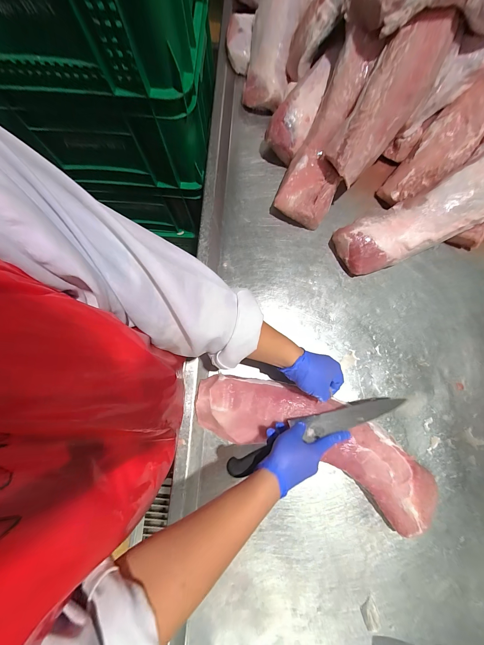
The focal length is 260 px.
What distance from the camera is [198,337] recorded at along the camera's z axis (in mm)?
336

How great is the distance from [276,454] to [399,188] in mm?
645

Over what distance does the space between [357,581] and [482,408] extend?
16.77 inches

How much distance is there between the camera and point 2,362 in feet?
0.53

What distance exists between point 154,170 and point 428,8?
612 mm

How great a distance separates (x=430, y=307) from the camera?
597mm

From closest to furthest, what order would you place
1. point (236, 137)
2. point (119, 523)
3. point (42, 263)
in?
point (42, 263)
point (119, 523)
point (236, 137)

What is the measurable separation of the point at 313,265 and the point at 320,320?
13.3 centimetres

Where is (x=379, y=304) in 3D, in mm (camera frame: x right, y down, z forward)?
(318, -42, 607)

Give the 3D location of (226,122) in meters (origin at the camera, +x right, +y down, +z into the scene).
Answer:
(-0.042, -0.551, 0.724)

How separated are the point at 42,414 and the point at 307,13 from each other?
0.88 m

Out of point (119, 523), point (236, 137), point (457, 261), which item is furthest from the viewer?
point (236, 137)

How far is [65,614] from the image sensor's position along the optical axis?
0.24m

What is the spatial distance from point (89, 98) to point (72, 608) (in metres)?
0.76

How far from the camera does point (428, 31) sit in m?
0.48

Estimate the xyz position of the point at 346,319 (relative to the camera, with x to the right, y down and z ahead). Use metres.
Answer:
(0.238, -0.007, 0.599)

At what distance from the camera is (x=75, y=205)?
230mm

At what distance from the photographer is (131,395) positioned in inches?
10.33

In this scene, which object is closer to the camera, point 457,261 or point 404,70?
point 404,70

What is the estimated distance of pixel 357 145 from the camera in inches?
20.67

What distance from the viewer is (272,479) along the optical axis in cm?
36.6

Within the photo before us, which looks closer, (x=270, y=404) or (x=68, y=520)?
(x=68, y=520)
